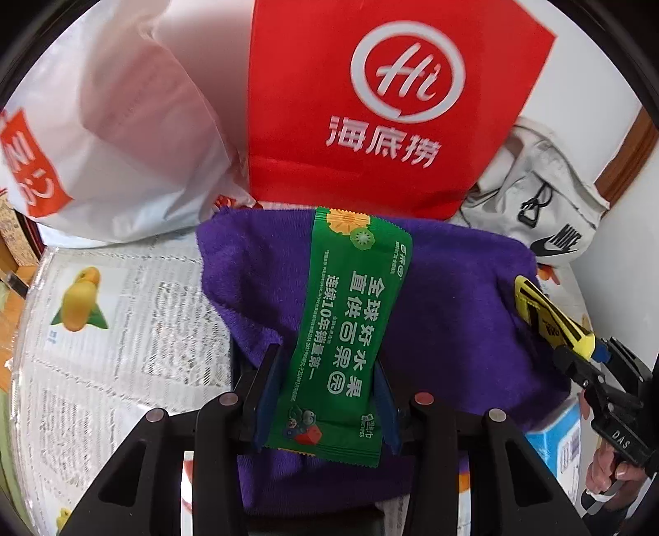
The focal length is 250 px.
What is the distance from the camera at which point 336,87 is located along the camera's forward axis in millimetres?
139

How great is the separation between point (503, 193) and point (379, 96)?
0.655 ft

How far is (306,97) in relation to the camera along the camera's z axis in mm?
147

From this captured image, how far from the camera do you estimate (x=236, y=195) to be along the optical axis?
228 mm

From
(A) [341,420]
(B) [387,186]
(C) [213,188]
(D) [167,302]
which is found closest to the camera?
(A) [341,420]

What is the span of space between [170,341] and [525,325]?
0.351m

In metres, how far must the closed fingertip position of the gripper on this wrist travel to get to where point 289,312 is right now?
0.062

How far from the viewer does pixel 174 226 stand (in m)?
0.186

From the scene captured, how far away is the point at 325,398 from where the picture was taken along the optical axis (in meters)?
0.101

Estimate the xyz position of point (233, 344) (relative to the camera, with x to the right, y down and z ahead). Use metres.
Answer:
(-0.054, 0.034, 0.141)

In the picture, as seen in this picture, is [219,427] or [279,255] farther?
[279,255]

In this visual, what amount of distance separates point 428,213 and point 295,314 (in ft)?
0.581

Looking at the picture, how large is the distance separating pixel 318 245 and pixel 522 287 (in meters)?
0.195

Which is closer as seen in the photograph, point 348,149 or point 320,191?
point 348,149

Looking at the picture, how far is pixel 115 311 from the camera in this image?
156mm

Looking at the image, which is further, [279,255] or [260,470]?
[279,255]

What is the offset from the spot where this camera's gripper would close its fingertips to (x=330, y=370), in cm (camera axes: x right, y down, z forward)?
(0.2, 0.1, -2.8)

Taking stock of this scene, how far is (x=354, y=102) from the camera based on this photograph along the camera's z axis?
0.150 m

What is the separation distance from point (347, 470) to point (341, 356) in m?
0.097

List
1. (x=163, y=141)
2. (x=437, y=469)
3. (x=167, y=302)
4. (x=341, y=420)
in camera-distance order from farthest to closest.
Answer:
(x=167, y=302) > (x=163, y=141) > (x=341, y=420) > (x=437, y=469)

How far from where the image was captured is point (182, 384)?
5.82 inches

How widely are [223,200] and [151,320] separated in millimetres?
127

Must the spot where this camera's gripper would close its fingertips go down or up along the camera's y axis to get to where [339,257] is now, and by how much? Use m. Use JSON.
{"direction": "up", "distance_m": 0.048}

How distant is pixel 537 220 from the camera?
0.747ft

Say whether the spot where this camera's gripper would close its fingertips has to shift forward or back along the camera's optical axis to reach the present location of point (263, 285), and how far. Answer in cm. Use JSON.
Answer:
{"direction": "forward", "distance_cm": 4.5}

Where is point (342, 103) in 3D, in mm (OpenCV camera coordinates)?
(13, -134, 150)

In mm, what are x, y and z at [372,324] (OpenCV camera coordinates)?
(20, 16, 107)
